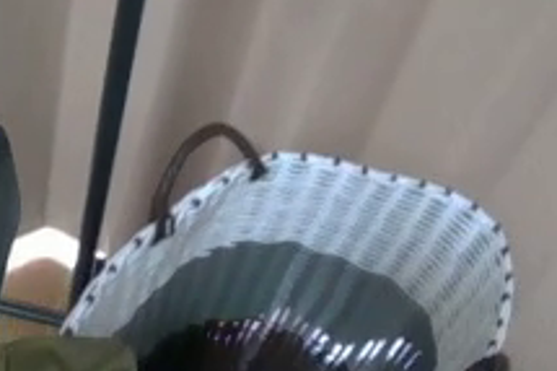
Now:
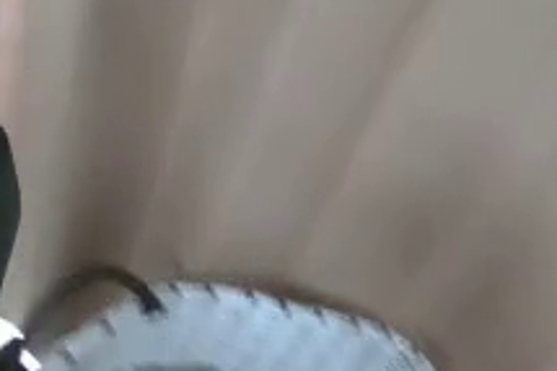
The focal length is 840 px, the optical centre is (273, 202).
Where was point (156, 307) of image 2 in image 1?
[257, 168]
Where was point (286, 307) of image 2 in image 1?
[365, 172]
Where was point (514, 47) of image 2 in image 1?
out of view
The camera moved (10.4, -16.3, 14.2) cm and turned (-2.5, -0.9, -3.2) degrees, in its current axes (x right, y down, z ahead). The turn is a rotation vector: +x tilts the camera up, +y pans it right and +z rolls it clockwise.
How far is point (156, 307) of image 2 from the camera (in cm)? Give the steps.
Match in image 1: (257, 168)
Lens distortion: small
Without the rotation = (257, 168) rotated by (2.5, 0.9, 3.2) degrees = (273, 131)
Disparity in y = 131 - 307 = -176 px
Pixels from centre = 131 - 202 = -71 px
Depth = (focal length * move down - pixels from centre * move ahead) / disparity = (840 * (-16.3) - (-71) * 14.2) / (-176) = (-13692 - (-1008.2)) / (-176) = -12683.8 / (-176) = 72.1 cm
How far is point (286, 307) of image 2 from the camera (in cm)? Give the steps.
Match in image 1: (365, 172)
Lens distortion: small
Without the rotation = (365, 172) rotated by (2.5, 0.9, 3.2) degrees = (381, 141)
Disparity in y = 141 - 307 = -166 px
Pixels from centre = 141 - 202 = -61 px
Depth = (focal length * move down - pixels from centre * move ahead) / disparity = (840 * (-16.3) - (-61) * 14.2) / (-166) = (-13692 - (-866.2)) / (-166) = -12825.8 / (-166) = 77.3 cm
